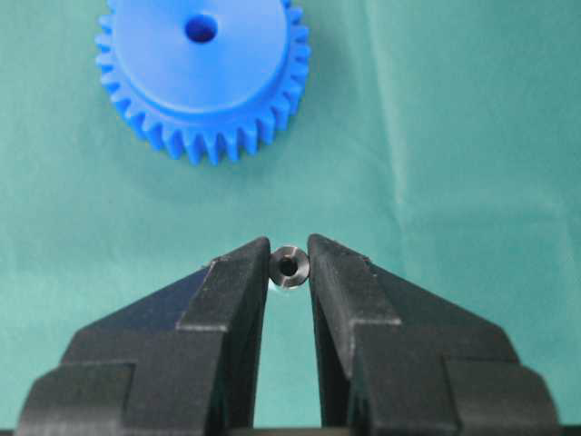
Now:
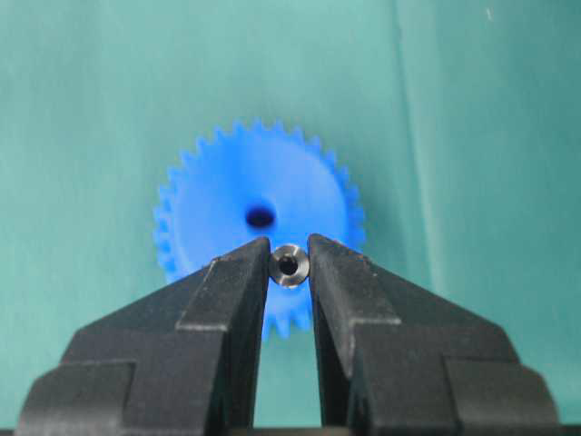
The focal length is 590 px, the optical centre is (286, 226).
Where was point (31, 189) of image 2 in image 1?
out of view
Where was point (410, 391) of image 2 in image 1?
on the gripper
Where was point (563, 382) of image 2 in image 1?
[501, 179]
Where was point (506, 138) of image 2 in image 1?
out of view
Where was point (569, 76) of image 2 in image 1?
out of view
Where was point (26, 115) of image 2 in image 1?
out of view
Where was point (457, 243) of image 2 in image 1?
[388, 49]
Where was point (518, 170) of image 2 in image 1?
out of view
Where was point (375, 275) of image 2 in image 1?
on the gripper
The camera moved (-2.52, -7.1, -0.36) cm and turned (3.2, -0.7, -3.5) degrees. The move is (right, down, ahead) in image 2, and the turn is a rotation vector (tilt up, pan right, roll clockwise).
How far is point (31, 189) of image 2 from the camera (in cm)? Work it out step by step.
Same point in image 1: out of view, so can't triangulate
Estimated depth ~ 27.8 cm
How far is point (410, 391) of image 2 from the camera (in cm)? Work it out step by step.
Same point in image 1: it moves with the camera, so can't triangulate
Estimated depth ~ 7.4 cm
